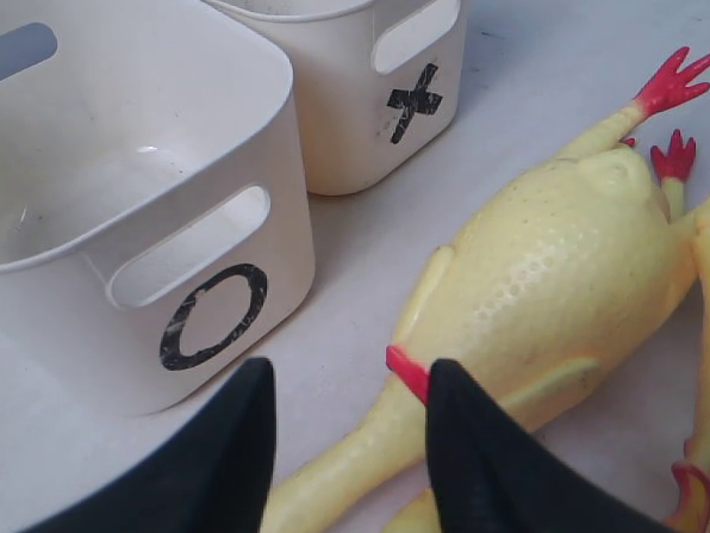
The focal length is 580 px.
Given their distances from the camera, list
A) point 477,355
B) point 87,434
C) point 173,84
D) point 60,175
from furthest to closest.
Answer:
point 60,175
point 173,84
point 87,434
point 477,355

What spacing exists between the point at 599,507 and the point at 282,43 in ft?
0.96

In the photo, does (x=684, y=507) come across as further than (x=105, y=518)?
Yes

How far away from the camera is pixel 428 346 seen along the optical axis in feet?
0.77

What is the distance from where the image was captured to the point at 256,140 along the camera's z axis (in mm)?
241

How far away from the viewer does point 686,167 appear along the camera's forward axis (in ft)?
1.30

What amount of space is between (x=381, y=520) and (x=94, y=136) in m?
0.35

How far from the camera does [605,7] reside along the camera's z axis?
1.782 ft

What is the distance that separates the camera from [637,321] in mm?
230

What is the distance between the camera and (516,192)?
0.24 meters

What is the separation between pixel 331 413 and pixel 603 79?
35.1 cm

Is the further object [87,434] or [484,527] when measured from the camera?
[87,434]

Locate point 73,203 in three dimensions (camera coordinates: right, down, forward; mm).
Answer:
(-211, -47, 439)

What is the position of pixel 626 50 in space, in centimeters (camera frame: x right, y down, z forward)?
(22.8, -18.2, 49.6)

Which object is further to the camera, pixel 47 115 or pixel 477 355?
pixel 47 115

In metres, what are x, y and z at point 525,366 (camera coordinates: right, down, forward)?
(0.064, 0.037, 0.224)

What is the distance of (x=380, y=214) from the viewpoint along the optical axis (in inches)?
15.91

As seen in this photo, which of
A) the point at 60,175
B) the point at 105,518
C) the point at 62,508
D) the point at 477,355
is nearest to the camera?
the point at 105,518

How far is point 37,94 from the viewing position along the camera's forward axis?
40.8 centimetres

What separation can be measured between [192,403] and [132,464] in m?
0.04

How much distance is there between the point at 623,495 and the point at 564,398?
82 millimetres

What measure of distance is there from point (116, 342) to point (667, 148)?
14.99 inches

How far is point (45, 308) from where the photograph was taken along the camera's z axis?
0.22m
